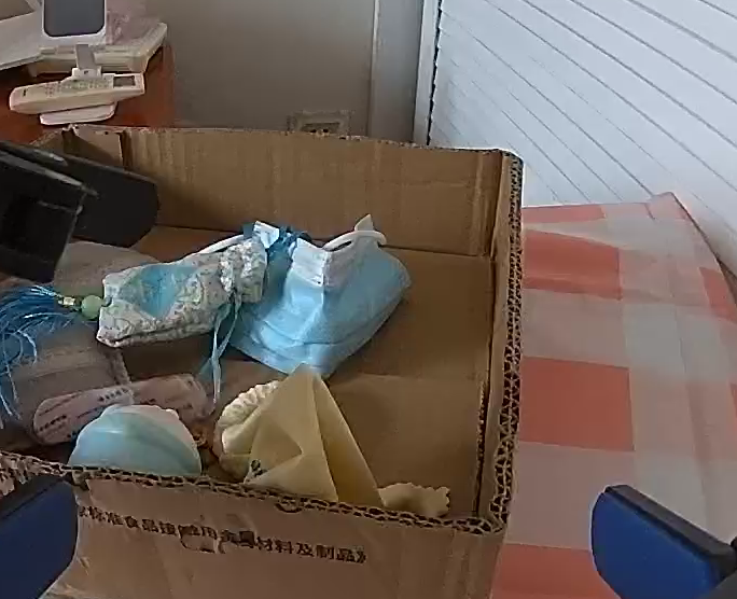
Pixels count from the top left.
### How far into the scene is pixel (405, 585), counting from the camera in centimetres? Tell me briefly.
Estimated at 21.6 cm.

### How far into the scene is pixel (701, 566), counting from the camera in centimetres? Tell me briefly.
Estimated at 9.6 cm.

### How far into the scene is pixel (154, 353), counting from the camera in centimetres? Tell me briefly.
Estimated at 34.5 cm.

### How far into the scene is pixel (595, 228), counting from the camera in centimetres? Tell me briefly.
Estimated at 48.8 cm.

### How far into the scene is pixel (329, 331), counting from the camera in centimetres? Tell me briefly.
Estimated at 32.0 cm.

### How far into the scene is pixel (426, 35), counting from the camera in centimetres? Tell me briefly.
Estimated at 101.4 cm.

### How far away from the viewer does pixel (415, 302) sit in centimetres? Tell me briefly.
Depth: 39.4 cm.

